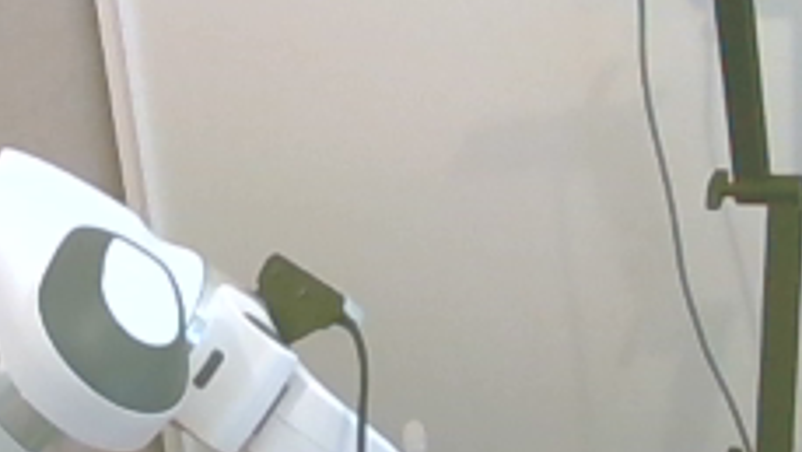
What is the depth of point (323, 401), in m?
0.69
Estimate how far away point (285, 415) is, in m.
0.69
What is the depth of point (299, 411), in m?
0.69
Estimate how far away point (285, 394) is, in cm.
69.2
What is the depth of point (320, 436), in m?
0.69
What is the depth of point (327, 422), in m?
0.69
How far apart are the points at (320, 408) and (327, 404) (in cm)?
0.4
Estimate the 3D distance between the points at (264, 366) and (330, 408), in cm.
4.0
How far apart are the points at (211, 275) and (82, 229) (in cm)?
9.8
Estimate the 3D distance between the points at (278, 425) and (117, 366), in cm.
11.8
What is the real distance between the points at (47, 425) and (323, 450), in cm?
15.1
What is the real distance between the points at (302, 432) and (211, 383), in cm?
5.3
